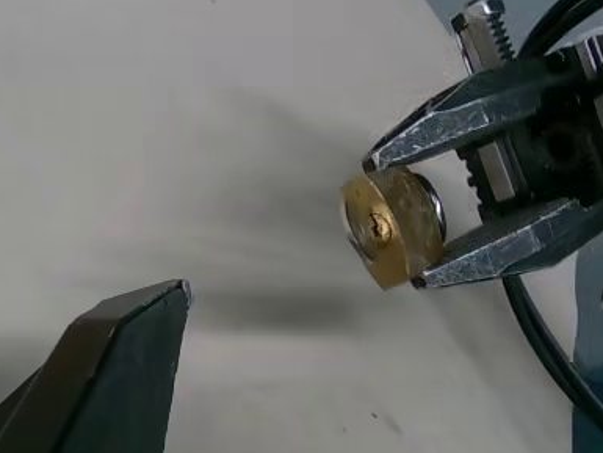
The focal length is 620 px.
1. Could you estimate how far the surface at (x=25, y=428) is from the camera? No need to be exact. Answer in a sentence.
The range from the camera to the surface at (x=25, y=428) is 6 cm.
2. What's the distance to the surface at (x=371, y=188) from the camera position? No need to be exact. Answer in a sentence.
The range from the camera to the surface at (x=371, y=188) is 14 cm.
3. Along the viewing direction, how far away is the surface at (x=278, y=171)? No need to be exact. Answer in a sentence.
By my estimate, the surface at (x=278, y=171) is 24 cm from the camera.
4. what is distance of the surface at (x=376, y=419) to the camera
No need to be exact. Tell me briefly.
The surface at (x=376, y=419) sits 20 cm from the camera.
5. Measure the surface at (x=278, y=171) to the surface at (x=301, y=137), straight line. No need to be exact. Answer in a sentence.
The surface at (x=278, y=171) and the surface at (x=301, y=137) sit about 4 cm from each other.
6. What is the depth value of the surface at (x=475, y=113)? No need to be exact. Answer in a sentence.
The range from the camera to the surface at (x=475, y=113) is 15 cm.
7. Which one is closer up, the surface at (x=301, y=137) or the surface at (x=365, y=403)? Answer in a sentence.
Measured from the camera, the closer of the surface at (x=301, y=137) and the surface at (x=365, y=403) is the surface at (x=365, y=403).
